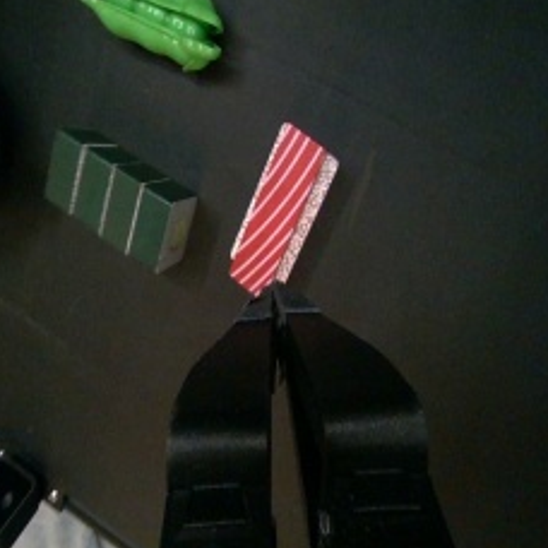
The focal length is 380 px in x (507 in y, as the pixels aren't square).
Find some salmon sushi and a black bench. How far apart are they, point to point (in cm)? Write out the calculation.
Salmon sushi: pixel (282, 205), depth ≈ 21.1 cm
Black bench: pixel (441, 99), depth ≈ 20.9 cm
Gap in the image plane ≈ 9.9 cm
Depth gap = 21.1 - 20.9 = 0.2 cm
Total distance = √(gap in the image plane² + depth gap²) = √(9.9² + 0.2²) = 9.9 cm
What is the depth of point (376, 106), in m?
0.22
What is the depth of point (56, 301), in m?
0.30
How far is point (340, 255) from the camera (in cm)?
23.5
